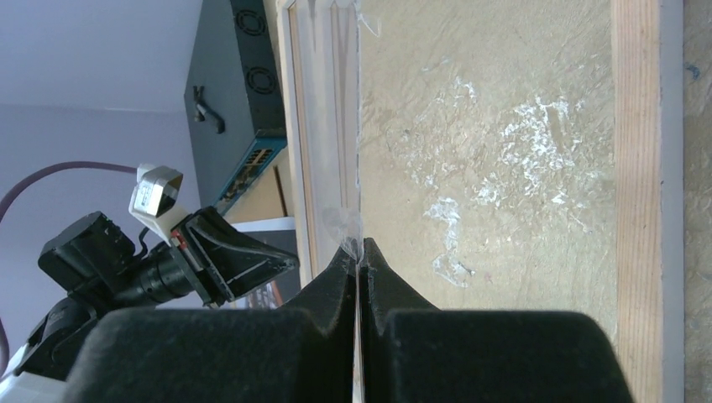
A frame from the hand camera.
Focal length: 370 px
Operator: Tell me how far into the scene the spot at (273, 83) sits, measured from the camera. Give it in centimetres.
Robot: 44.7 cm from the camera.
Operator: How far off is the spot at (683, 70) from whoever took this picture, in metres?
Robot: The camera is 0.132 m from the spot at (683, 70).
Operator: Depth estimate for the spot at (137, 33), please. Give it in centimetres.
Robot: Around 64.0 cm.
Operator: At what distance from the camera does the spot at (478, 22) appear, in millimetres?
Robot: I'd say 203 mm.
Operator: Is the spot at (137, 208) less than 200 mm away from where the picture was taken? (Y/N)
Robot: N.
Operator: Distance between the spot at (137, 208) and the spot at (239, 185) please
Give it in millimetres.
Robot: They're about 244 mm apart.
